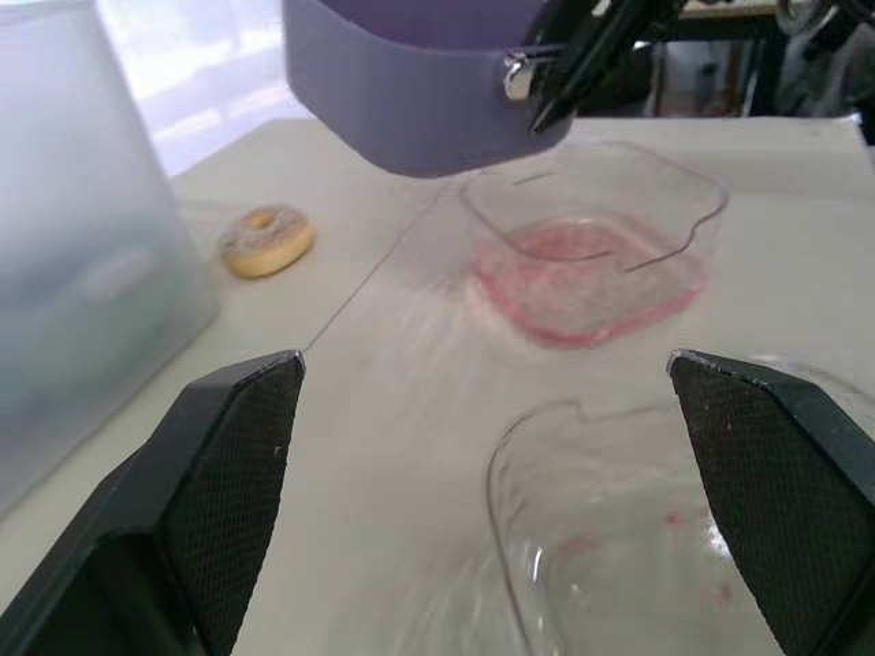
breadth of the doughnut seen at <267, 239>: 3 inches
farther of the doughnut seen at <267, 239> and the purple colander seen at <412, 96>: the doughnut
